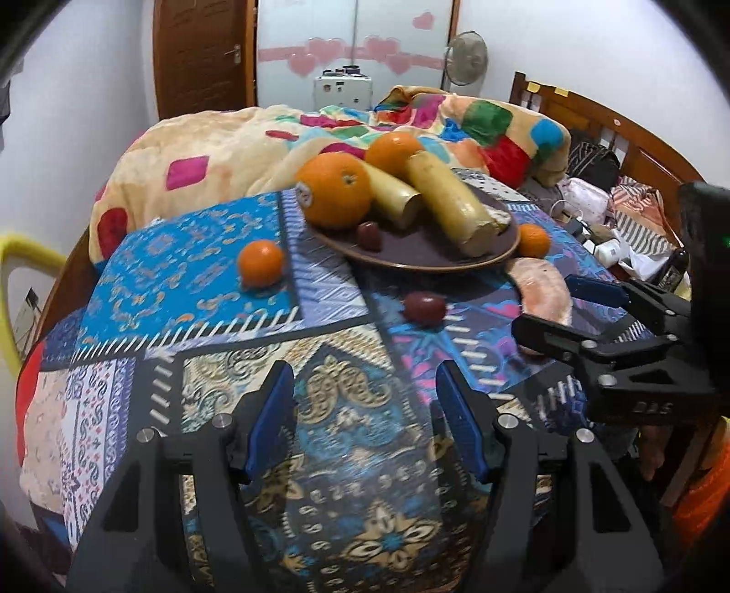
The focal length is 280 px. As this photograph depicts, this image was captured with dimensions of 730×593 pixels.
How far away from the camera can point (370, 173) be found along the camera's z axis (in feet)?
0.771

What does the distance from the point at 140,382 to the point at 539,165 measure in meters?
0.825

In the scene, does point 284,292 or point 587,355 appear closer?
point 587,355

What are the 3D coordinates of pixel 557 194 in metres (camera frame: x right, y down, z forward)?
(0.590, -0.308, 0.680)

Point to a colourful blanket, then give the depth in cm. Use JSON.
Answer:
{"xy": [479, 123], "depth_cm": 63.3}

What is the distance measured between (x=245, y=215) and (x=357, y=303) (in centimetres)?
16.2

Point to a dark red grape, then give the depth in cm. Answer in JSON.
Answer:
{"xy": [424, 308], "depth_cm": 16.0}

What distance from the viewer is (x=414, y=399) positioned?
13.1cm

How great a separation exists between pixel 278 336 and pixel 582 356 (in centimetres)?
15.9

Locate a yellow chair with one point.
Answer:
[18,265]

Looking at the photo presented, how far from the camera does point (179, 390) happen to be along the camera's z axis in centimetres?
12.3

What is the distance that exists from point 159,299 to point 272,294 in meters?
0.095

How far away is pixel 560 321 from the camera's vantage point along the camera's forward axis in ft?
0.486

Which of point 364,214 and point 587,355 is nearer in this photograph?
point 587,355

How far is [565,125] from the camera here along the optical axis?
3.191 feet

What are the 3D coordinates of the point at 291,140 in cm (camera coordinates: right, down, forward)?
(-16.2, -33.2, 52.8)

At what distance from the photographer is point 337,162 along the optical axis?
0.189 m

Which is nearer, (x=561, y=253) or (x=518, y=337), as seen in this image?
(x=518, y=337)

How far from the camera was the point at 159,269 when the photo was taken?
0.197 meters

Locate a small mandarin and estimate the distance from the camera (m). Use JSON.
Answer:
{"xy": [261, 263], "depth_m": 0.173}

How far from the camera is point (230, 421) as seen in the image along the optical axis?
7.0 cm
